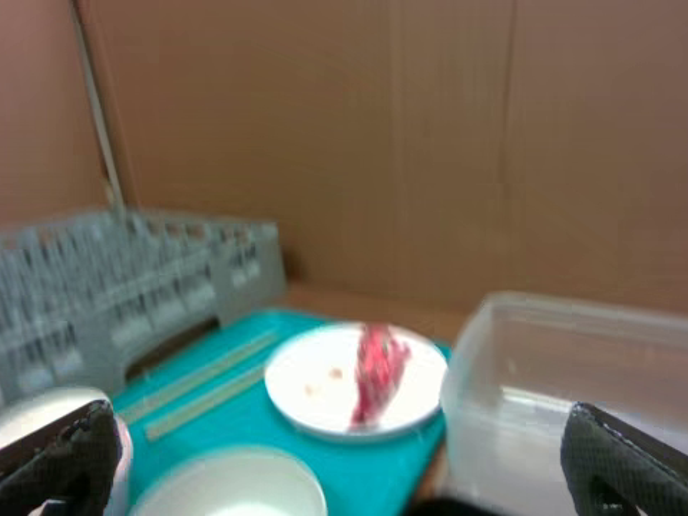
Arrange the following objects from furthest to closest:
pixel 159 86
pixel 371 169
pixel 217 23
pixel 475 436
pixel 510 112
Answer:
pixel 159 86 > pixel 217 23 > pixel 371 169 > pixel 510 112 > pixel 475 436

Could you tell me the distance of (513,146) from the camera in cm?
56.2

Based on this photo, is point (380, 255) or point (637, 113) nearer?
point (637, 113)

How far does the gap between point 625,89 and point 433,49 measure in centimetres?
21.9

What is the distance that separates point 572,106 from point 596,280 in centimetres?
20.7

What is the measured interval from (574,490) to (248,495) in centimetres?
29.1

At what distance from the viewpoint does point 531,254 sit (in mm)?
593

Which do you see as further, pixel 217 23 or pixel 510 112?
pixel 217 23

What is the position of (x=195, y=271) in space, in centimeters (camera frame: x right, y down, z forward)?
(-19.0, 1.7, 59.2)

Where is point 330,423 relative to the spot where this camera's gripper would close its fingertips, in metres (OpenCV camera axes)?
(-0.011, 0.116, 0.327)

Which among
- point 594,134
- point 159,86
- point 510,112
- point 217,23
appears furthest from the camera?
point 159,86

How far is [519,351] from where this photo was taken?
43.7 cm

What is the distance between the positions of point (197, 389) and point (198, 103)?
1.687 ft

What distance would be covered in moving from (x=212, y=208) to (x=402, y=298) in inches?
15.52

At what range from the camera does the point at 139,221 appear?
0.891 m

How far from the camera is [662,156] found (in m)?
0.492

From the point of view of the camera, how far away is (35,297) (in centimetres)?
70.0

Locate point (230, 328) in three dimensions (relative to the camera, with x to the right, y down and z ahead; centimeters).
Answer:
(-14.9, 9.3, 60.7)

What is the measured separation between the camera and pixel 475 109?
570mm

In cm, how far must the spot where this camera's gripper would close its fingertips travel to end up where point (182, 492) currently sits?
27.7

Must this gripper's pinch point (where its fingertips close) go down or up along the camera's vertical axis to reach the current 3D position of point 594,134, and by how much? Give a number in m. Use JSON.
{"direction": "up", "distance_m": 0.172}

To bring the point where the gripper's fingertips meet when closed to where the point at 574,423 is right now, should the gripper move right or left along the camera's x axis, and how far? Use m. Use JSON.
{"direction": "right", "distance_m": 0.047}

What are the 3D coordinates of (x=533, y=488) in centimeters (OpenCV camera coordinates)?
(11.3, 13.7, 27.6)

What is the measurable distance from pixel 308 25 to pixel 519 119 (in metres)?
0.315

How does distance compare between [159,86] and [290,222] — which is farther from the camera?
[159,86]

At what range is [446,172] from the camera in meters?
0.613

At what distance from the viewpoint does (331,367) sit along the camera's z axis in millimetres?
505
